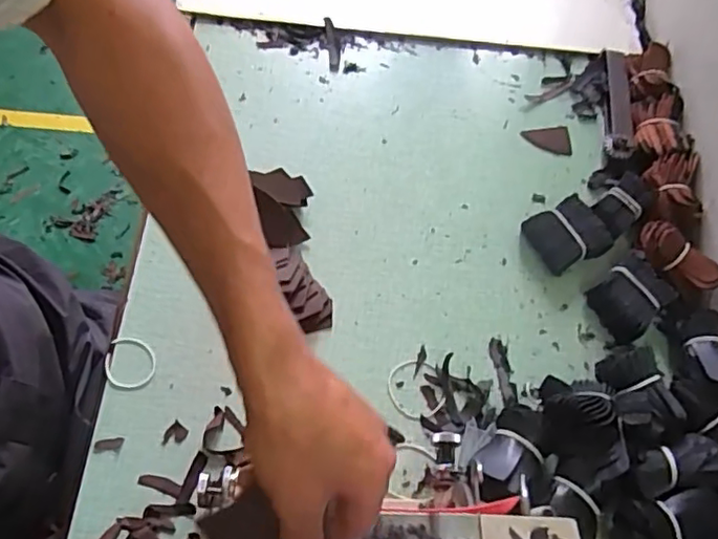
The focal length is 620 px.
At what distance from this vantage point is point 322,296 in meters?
0.571

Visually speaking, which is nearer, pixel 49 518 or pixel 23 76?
pixel 49 518

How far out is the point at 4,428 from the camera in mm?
416

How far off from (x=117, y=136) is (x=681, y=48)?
645 mm

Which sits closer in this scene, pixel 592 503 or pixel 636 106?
pixel 592 503

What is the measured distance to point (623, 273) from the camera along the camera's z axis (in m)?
0.595

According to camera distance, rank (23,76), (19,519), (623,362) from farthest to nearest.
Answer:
(23,76), (623,362), (19,519)

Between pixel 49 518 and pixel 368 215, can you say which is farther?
pixel 368 215

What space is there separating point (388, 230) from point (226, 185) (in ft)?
1.069

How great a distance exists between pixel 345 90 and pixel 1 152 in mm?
1213

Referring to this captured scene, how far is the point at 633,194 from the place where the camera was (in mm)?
634

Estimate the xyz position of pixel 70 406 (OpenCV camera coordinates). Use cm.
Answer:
(-24.2, 11.5, 50.5)

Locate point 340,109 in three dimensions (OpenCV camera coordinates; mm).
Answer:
(-21, -174, 669)

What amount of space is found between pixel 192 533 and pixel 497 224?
0.397 metres

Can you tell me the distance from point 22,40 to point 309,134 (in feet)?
4.222

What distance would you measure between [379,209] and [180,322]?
0.737ft

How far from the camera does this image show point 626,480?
0.516m

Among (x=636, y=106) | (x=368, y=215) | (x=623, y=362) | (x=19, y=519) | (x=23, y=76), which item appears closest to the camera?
(x=19, y=519)

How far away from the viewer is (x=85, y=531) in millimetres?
469

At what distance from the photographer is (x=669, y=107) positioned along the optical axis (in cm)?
67.5

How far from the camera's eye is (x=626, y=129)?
0.686 m

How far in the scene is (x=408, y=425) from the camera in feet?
1.761

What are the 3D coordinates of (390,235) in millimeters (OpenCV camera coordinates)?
(30, -34, 613)
